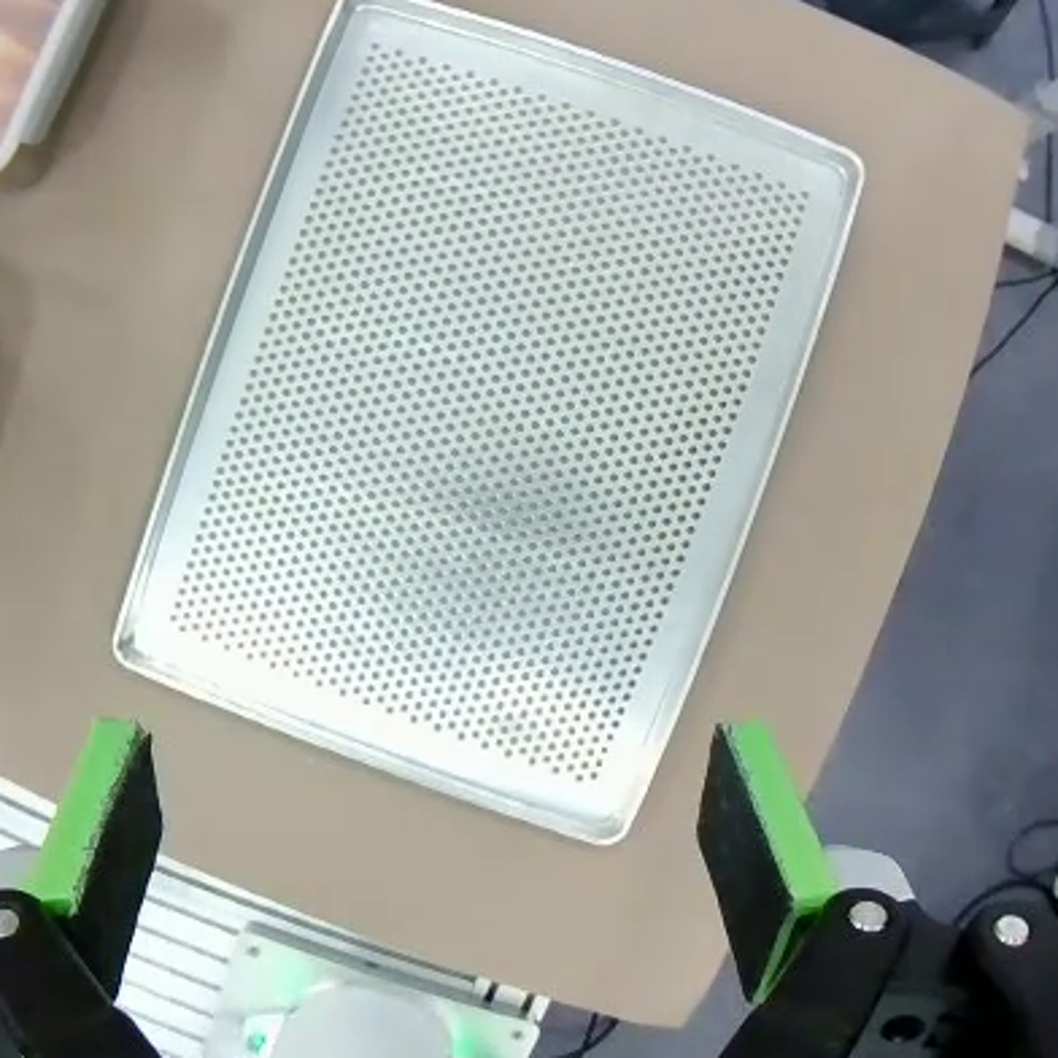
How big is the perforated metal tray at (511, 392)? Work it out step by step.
Actual size ≈ 41.3 cm
Edges: (363, 761), (613, 60)
Apparent size = sqrt((613 - 363)^2 + (761 - 60)^2) = 744 px
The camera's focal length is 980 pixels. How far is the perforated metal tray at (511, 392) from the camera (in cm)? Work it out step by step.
Distance from the camera = focal length * actual size / apparent size = 980 * 41.3 / 744 = 54.4 cm
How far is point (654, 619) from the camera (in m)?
0.515
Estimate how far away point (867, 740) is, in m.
1.388
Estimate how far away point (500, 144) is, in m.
0.513
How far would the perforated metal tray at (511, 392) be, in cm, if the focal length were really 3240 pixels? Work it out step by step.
Distance from the camera = focal length * actual size / apparent size = 3240 * 41.3 / 744 = 179.9 cm
